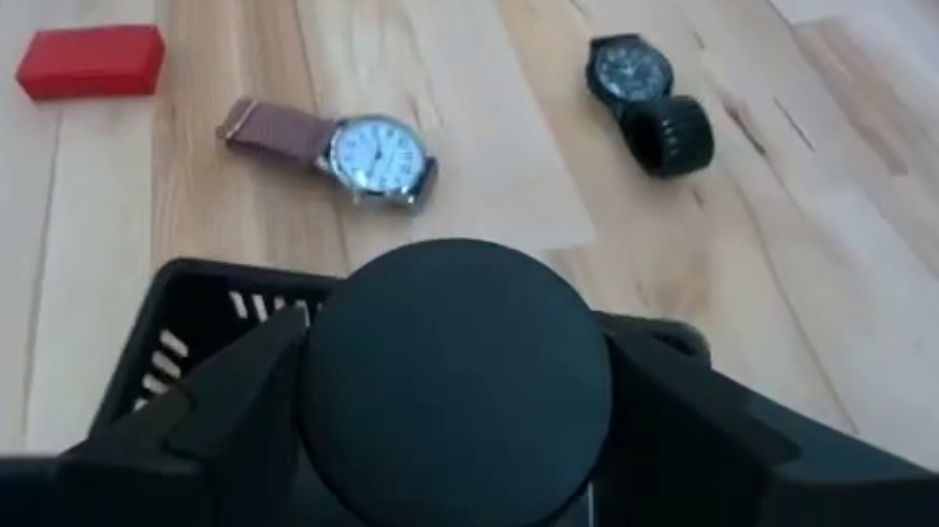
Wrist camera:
To crop this photo so the watch near (364, 149) stays in but the block near (84, 62) is cut off, which side should I trim from, right or left? Left
Scanning the photo from top to bottom, which of the watch near (364, 149) or the block near (84, 62) would you reach first? The block
Tapping the watch near (364, 149) on its left side as the camera sees it: will that move the watch near (364, 149) away from the block near (84, 62)? Yes
